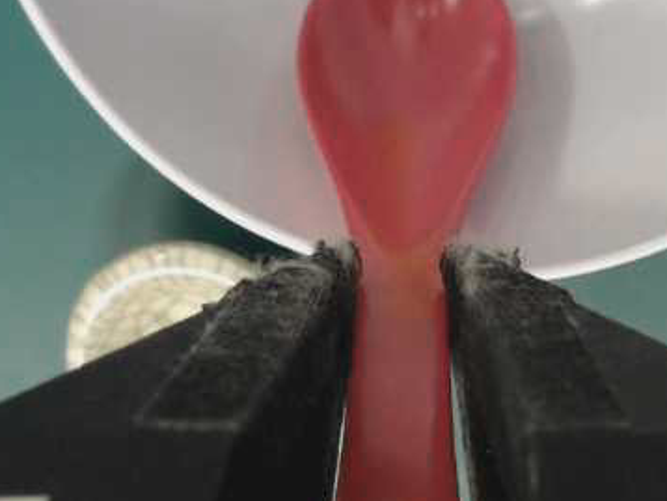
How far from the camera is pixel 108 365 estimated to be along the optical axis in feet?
0.338

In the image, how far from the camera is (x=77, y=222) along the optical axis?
0.298 meters

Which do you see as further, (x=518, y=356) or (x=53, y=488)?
(x=518, y=356)

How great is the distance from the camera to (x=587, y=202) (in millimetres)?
186

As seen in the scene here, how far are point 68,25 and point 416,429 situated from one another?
0.100 m

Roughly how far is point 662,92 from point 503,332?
3.61 inches

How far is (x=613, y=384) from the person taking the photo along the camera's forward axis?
9.7 cm

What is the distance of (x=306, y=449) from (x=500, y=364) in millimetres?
20

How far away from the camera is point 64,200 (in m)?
0.297

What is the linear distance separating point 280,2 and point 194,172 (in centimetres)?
3.8

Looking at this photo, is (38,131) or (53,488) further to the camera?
(38,131)

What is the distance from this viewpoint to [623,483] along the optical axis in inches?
3.18

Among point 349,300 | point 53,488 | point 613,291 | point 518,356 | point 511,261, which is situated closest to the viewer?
point 53,488

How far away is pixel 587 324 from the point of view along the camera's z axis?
11.4 centimetres

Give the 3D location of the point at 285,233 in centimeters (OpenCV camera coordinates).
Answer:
(-0.7, -0.3, 19.1)

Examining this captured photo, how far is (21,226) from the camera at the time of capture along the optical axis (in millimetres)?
305

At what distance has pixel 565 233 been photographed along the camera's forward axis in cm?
18.5

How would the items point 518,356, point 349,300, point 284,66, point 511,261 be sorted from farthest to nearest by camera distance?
1. point 284,66
2. point 511,261
3. point 349,300
4. point 518,356

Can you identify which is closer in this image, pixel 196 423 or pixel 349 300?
pixel 196 423

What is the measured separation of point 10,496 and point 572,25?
5.84 inches

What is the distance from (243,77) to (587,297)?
0.097 m

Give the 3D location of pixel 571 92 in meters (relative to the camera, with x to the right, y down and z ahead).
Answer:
(0.039, -0.026, 0.198)

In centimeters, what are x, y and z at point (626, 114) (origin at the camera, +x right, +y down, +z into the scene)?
(4.7, -2.2, 19.1)
